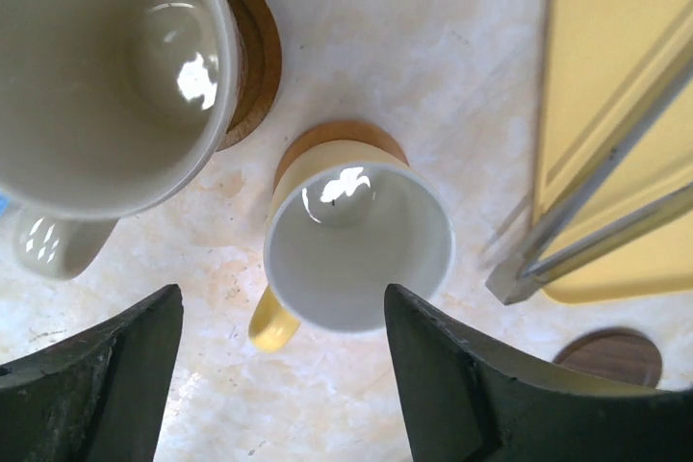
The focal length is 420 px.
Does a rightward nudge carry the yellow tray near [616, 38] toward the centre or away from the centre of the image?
away from the centre
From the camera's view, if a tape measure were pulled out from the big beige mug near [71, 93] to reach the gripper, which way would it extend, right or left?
right
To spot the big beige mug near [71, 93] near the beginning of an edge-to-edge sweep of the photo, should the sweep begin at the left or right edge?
left
